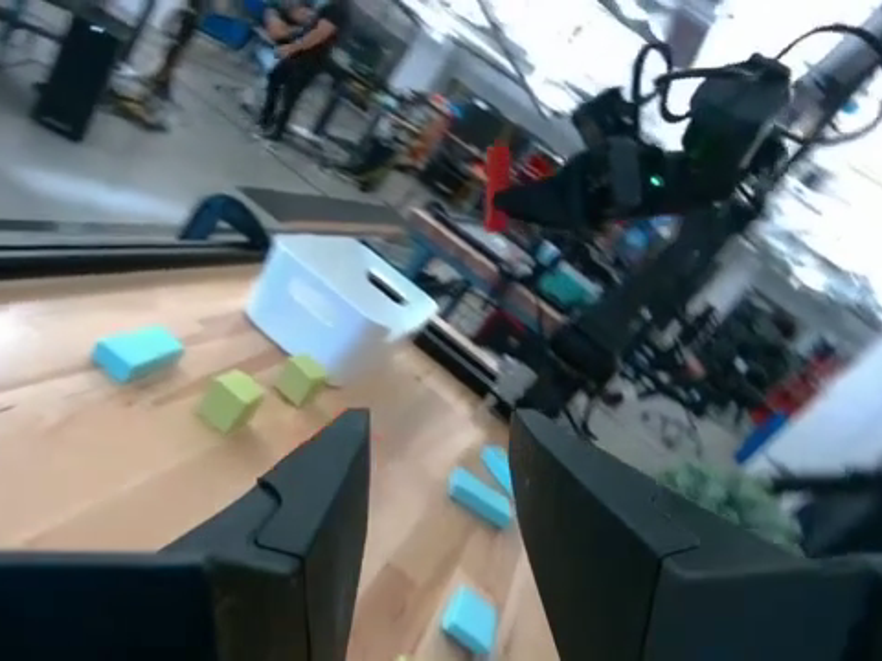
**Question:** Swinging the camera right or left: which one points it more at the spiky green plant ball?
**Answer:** Right

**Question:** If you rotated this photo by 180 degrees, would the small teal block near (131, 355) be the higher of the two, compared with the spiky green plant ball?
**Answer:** No

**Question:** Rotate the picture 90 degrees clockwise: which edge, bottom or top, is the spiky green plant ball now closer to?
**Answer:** Bottom

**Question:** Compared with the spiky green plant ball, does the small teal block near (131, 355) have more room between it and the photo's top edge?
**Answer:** No

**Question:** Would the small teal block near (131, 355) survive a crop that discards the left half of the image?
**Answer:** No

